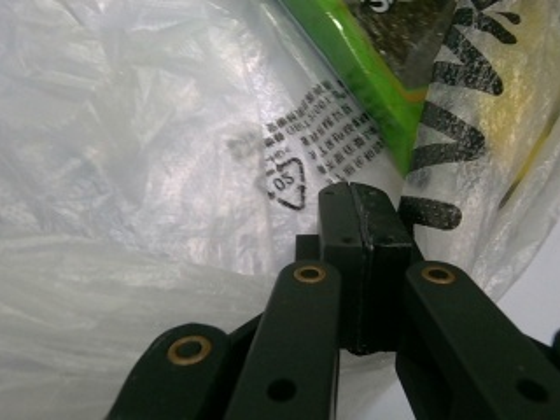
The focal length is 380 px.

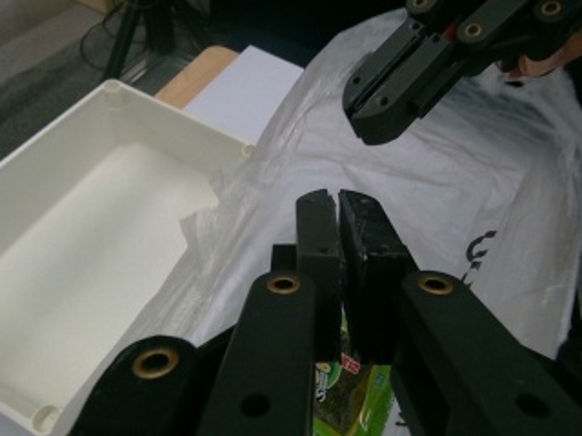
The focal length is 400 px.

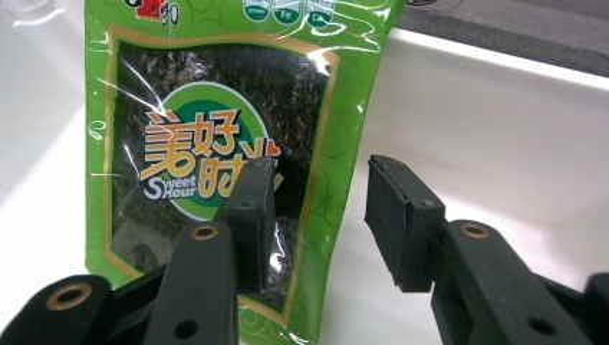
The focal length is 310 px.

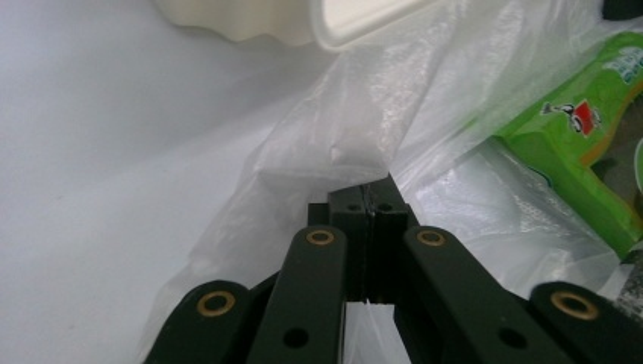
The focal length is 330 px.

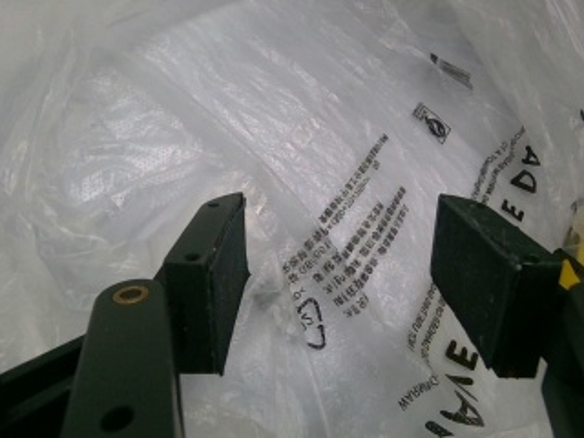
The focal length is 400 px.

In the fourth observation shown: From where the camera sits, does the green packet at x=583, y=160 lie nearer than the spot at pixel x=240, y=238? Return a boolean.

False

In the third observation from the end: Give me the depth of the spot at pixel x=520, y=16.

1202 mm

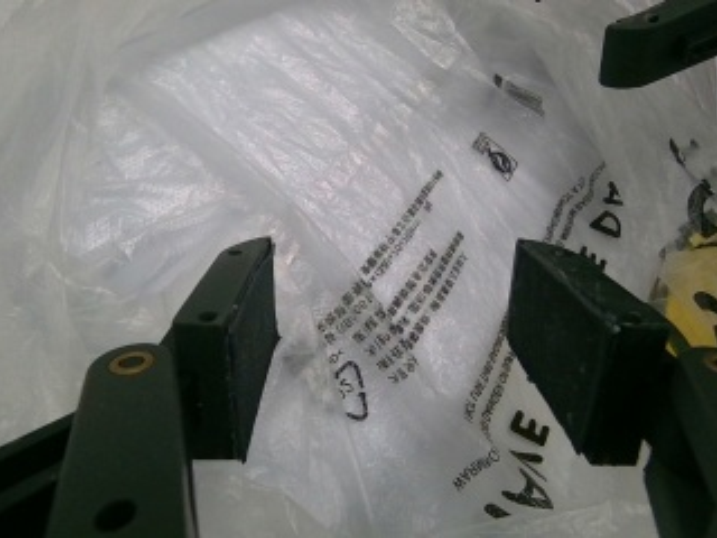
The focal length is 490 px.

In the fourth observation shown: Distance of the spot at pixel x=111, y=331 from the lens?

86 mm

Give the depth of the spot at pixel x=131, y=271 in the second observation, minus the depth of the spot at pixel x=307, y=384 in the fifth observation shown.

277 mm

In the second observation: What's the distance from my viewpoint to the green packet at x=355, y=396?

343 mm

